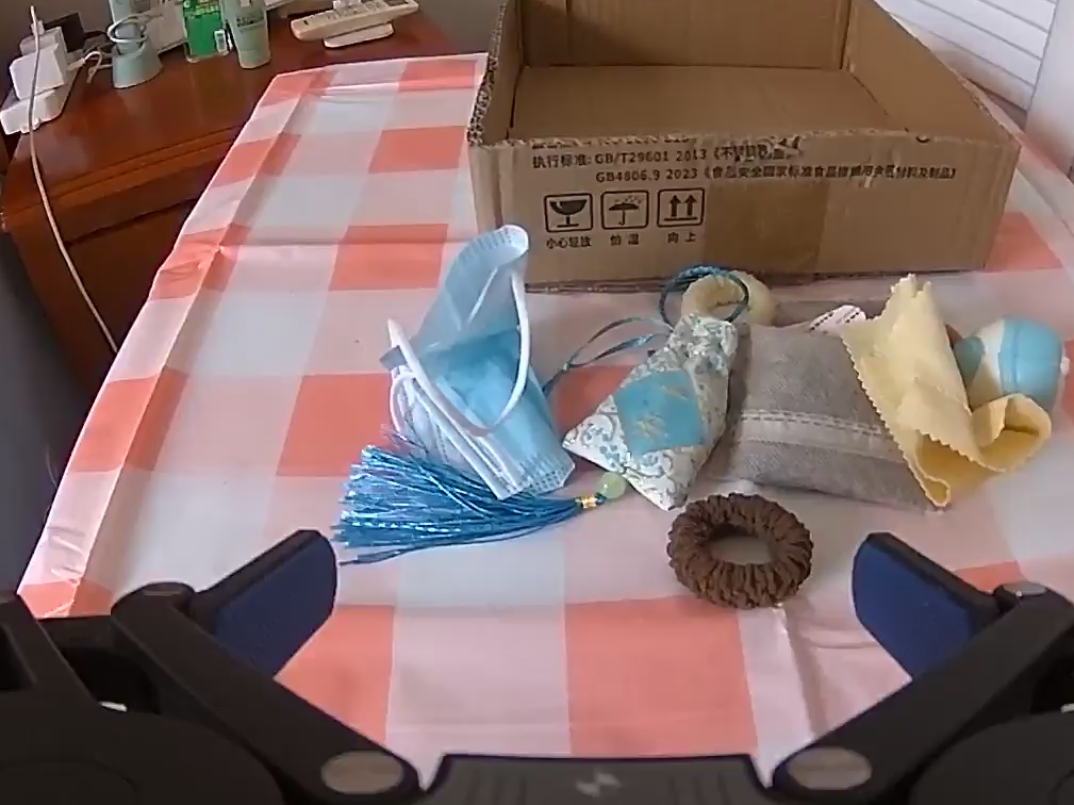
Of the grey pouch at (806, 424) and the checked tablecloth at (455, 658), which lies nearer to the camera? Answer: The checked tablecloth
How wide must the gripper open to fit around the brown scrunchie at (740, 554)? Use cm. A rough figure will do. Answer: 5 centimeters
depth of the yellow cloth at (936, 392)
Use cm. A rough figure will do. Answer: 26 centimeters
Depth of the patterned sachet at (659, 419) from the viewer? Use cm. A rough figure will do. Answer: 28 centimeters
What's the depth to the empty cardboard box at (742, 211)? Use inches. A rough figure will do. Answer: 13 inches
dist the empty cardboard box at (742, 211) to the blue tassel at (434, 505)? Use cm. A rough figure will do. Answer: 18 centimeters
